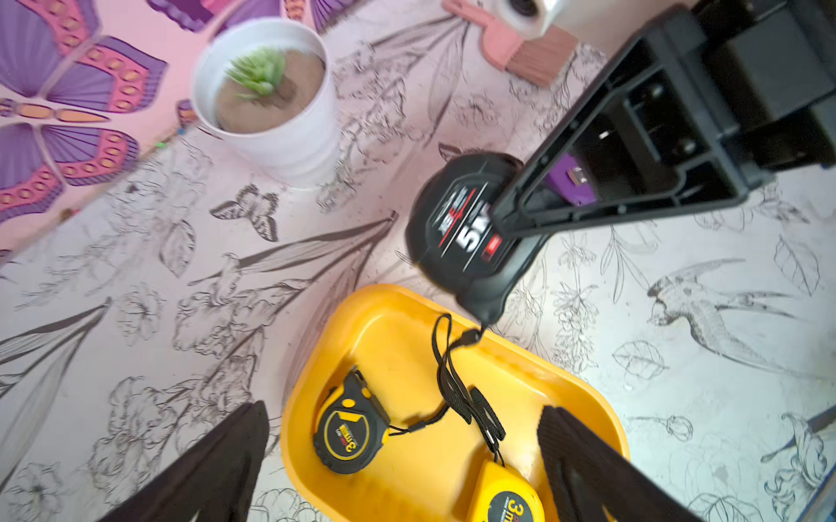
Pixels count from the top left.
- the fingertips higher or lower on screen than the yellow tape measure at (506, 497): Higher.
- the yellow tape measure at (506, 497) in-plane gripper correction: 8.0cm to the right, 18.2cm down.
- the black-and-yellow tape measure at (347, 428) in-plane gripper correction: 5.0cm to the left, 14.8cm down.
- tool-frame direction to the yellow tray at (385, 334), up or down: Down.
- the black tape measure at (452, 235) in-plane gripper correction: 2.1cm to the right, 3.4cm up.
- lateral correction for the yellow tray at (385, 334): Left.
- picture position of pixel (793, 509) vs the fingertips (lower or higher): Lower.
